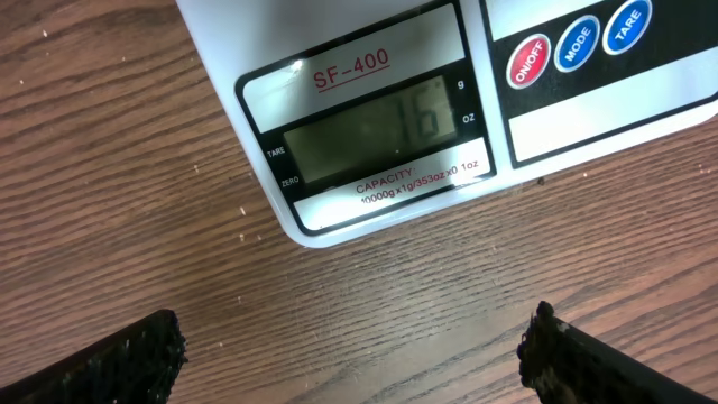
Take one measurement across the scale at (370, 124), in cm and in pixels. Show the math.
Actual size ≈ 14.6 cm
Edge pixels: (232, 124), (696, 124)
Apparent size = 696 - 232 = 464 px
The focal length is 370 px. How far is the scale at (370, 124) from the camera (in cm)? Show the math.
Depth = focal length * actual size / apparent size = 370 * 14.6 / 464 = 11.6 cm
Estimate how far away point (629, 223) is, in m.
0.14
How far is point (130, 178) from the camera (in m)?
0.14
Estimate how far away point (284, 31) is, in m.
0.10
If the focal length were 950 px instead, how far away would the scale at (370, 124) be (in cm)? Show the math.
Depth = focal length * actual size / apparent size = 950 * 14.6 / 464 = 29.9 cm
